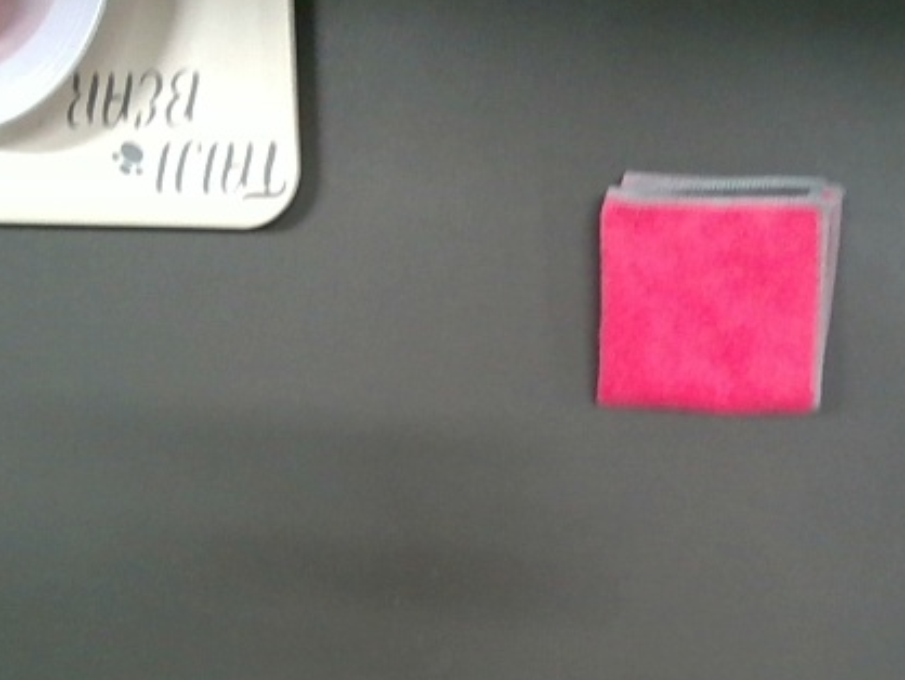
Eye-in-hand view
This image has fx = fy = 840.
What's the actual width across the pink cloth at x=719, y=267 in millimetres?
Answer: 120 mm
